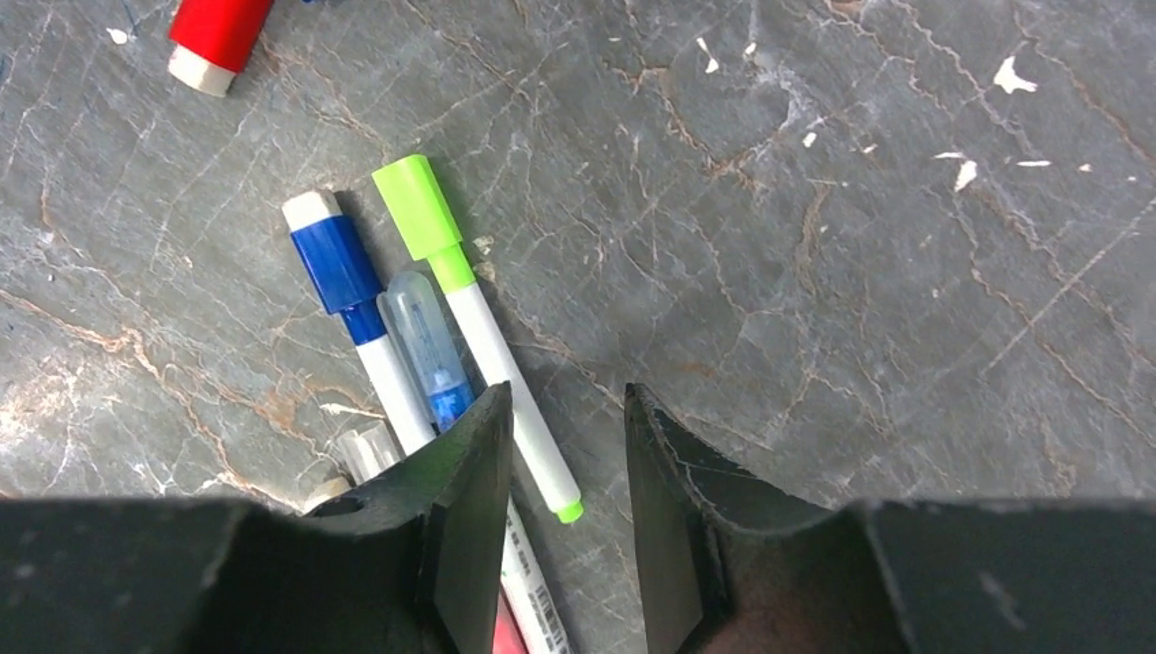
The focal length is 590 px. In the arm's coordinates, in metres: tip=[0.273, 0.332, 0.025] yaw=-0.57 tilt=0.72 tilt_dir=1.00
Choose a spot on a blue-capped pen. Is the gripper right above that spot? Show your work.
Blue-capped pen: at (342, 274)
Where the gripper would land: (569, 378)
Offset right in the image ≈ -0.057 m
Offset up in the image ≈ 0.030 m
Image right, in the arm's axes = (cos(yaw), sin(yaw)) = (cos(-0.57), sin(-0.57)) = (0.842, -0.540)
Image up, in the arm's axes = (-sin(yaw), cos(yaw)) = (0.540, 0.842)
Move = offset right × image right + offset up × image up = -0.057 × (0.842, -0.540) + 0.030 × (0.540, 0.842) = (-0.032, 0.056) m
Goal = tip + move = (0.273, 0.332) + (-0.032, 0.056) = (0.241, 0.388) m
Distance to move = √((-0.032)² + 0.056²) = 0.064 m
Lined up (within 0.02 m)? 0.064 ≥ 0.02, so no
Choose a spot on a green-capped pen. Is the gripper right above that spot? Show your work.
Green-capped pen: at (472, 308)
Where the gripper would land: (569, 378)
Offset right in the image ≈ -0.025 m
Offset up in the image ≈ 0.021 m
Image right, in the arm's axes = (cos(yaw), sin(yaw)) = (cos(-0.57), sin(-0.57)) = (0.842, -0.540)
Image up, in the arm's axes = (-sin(yaw), cos(yaw)) = (0.540, 0.842)
Move = offset right × image right + offset up × image up = -0.025 × (0.842, -0.540) + 0.021 × (0.540, 0.842) = (-0.010, 0.031) m
Goal = tip + move = (0.273, 0.332) + (-0.010, 0.031) = (0.263, 0.363) m
Distance to move = √((-0.010)² + 0.031²) = 0.033 m
Lined up (within 0.02 m)? 0.033 ≥ 0.02, so no
